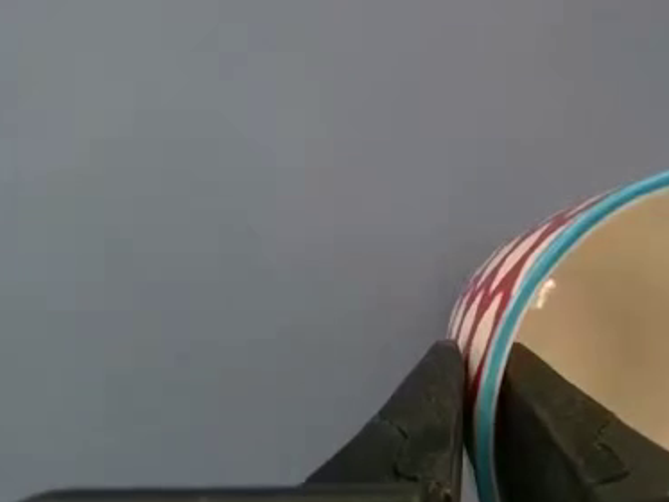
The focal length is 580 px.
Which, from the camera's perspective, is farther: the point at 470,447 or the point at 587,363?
the point at 587,363

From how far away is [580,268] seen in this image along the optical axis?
13.4 cm

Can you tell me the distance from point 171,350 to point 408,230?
89 millimetres

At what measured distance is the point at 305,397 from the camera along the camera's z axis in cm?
20.3

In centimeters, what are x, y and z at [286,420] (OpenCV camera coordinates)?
(-1.6, 5.8, 20.2)

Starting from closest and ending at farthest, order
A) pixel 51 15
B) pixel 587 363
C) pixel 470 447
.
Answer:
pixel 470 447
pixel 587 363
pixel 51 15

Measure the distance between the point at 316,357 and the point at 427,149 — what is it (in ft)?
0.278

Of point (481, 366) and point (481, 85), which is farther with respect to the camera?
point (481, 85)

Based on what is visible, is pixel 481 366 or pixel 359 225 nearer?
pixel 481 366

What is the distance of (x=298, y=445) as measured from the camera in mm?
202

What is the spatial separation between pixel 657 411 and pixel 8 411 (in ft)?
0.608

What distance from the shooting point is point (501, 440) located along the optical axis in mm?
84

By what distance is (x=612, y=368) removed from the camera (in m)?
0.135

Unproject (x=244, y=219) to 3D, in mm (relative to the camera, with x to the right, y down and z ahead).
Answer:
(-29, -10, 202)

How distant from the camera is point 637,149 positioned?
222 millimetres

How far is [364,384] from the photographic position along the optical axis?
206 mm

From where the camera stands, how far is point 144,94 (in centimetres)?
19.8

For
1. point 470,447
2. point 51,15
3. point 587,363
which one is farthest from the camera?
point 51,15

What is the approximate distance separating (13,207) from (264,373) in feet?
0.301

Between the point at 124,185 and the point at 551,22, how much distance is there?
0.168m

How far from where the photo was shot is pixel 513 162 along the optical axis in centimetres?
21.6

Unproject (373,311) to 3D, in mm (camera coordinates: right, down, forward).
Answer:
(15, 21, 207)
